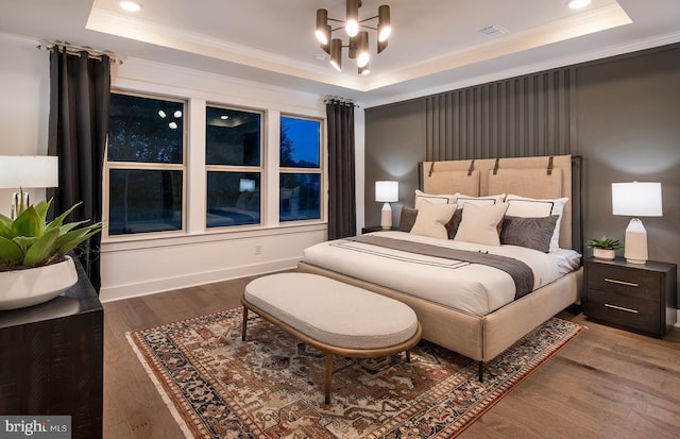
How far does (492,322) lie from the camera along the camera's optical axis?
229 cm

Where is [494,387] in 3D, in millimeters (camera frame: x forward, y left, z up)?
(2221, -916, -995)

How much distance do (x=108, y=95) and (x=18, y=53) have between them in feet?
2.40

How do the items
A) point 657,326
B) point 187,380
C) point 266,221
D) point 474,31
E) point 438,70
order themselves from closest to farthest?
point 187,380, point 657,326, point 474,31, point 438,70, point 266,221

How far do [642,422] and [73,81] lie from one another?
191 inches

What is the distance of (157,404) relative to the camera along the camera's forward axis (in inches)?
80.6

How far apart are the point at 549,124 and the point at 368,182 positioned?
271 centimetres

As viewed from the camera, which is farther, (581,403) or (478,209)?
(478,209)

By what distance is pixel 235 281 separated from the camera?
15.0 feet

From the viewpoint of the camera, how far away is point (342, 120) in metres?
5.55

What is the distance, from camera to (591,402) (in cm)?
208

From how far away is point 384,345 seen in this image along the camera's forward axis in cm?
201

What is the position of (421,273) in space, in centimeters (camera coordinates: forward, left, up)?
(264, -57, -38)

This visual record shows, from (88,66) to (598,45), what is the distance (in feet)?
15.4

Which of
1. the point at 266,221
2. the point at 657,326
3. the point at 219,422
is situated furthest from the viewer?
the point at 266,221

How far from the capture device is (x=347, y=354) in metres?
1.97

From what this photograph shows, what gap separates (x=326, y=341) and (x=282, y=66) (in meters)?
3.41

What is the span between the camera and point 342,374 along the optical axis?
235cm

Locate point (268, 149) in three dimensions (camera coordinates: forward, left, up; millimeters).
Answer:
(4965, 950, 929)

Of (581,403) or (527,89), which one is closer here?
(581,403)

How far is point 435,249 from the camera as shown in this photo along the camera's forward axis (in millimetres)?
3248

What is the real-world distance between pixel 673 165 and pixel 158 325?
15.0 feet

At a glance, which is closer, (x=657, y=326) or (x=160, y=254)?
(x=657, y=326)
